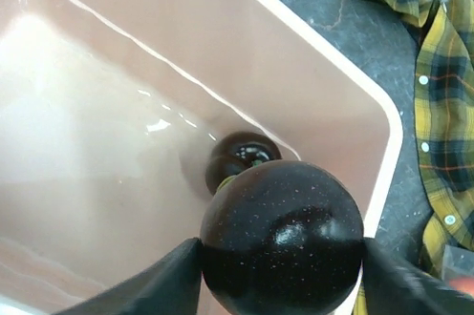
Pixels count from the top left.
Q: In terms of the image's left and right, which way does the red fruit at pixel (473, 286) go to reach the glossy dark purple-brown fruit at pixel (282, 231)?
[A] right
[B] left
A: [B] left
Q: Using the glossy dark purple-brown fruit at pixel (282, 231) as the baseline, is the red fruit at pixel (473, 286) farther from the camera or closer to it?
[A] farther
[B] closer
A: [A] farther
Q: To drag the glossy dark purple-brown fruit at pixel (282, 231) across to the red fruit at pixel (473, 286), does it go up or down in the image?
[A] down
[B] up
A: [A] down
